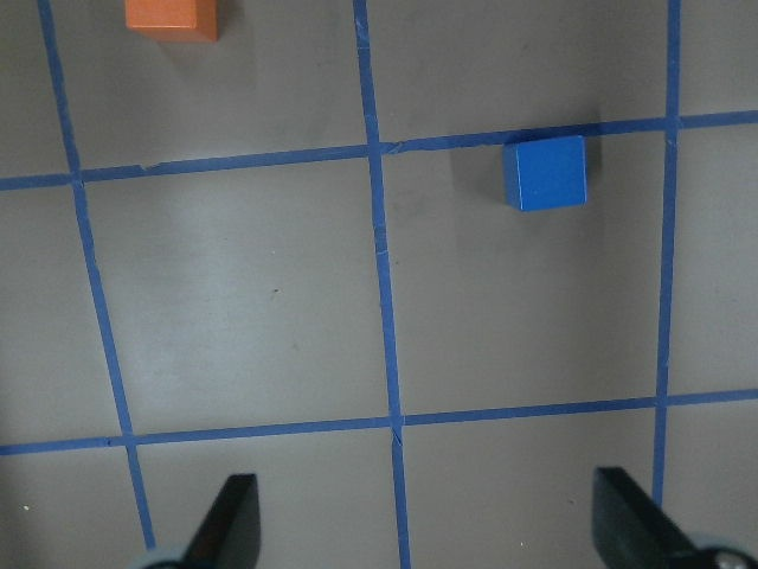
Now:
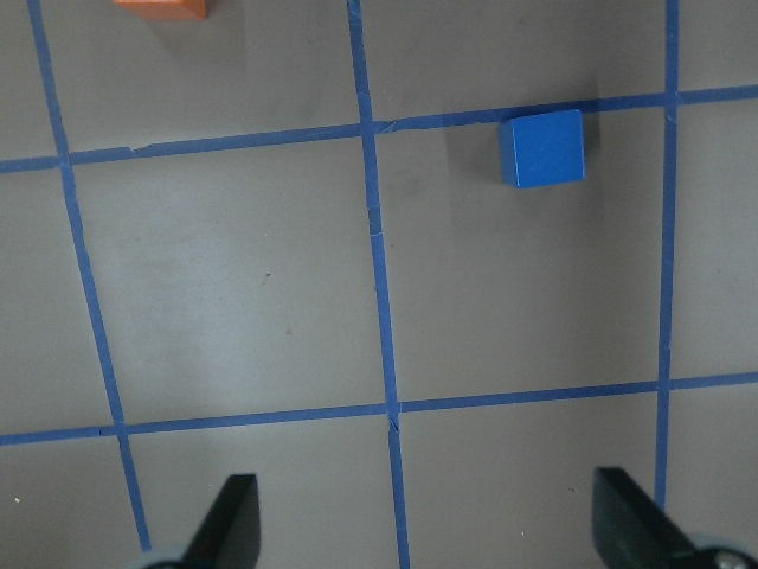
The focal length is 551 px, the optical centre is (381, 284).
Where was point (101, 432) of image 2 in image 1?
[109, 442]
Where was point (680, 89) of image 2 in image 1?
[681, 114]
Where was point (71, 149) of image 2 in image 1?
[83, 167]
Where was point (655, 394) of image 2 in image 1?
[653, 409]
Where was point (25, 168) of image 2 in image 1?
[37, 185]
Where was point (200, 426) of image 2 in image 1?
[207, 437]
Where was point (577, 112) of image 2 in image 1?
[579, 137]
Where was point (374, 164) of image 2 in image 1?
[381, 184]
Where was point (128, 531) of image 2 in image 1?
[135, 539]
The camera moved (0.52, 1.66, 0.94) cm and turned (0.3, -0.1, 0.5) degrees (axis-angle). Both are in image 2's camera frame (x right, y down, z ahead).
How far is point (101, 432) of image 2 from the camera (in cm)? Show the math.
Match in image 1: (109, 442)
Lens distortion: small
With the camera's turn undone = (109, 442) rotated by (-0.3, 0.1, -0.5) degrees = (111, 447)
Parallax in y = 447 − 432 = 15 px
Pixels from centre = 447 − 284 = 163 px
Depth = (focal length × move down − pixels from centre × move ahead) ÷ parallax = (551 × 1.66 − 163 × 0.94) ÷ 15 = (914.66 − 153.22) ÷ 15 = 761.44 ÷ 15 = 50.8 cm
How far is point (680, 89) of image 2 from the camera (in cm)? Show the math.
Match in image 1: (681, 114)
Lens distortion: small
With the camera's turn undone = (681, 114) rotated by (-0.3, 0.1, -0.5) degrees = (680, 114)
Parallax in y = 114 − 89 = 25 px
Pixels from centre = 114 − 284 = -170 px
Depth = (focal length × move down − pixels from centre × move ahead) ÷ parallax = (551 × 1.66 − (-170) × 0.94) ÷ 25 = (914.66 − (-159.8)) ÷ 25 = 1074.46 ÷ 25 = 43.0 cm
